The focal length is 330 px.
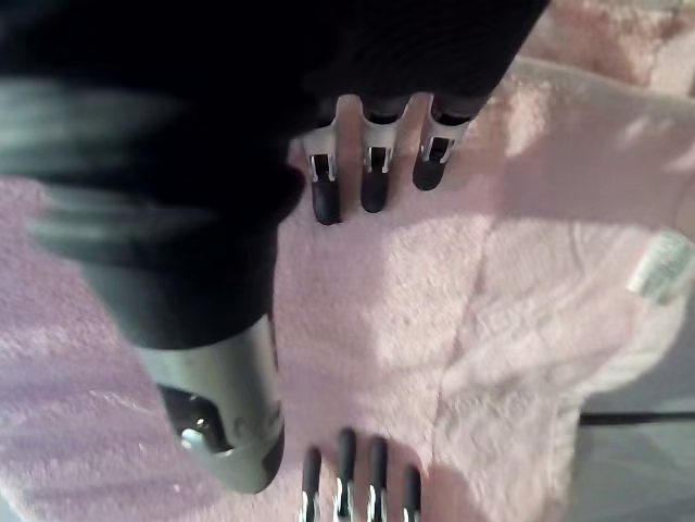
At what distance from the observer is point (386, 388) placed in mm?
213

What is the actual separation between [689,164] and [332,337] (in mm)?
250

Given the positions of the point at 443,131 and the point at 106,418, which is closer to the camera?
the point at 443,131

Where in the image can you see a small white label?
(657,266)

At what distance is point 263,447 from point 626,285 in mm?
253

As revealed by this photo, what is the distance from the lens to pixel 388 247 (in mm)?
195

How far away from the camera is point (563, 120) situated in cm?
18.4

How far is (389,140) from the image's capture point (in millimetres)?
144

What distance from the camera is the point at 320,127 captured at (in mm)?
131

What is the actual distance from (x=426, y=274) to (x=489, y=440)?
13.4 cm

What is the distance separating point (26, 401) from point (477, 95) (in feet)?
0.801

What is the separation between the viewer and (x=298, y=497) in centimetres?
20.8

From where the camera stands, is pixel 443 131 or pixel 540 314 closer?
pixel 443 131

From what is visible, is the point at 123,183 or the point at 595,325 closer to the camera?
the point at 123,183

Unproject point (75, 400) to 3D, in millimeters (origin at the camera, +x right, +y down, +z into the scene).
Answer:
(-142, 69, 175)

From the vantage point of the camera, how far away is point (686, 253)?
0.696ft

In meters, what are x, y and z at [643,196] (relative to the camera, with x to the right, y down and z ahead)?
(0.193, -0.048, 0.204)

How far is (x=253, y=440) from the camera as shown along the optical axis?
0.244ft
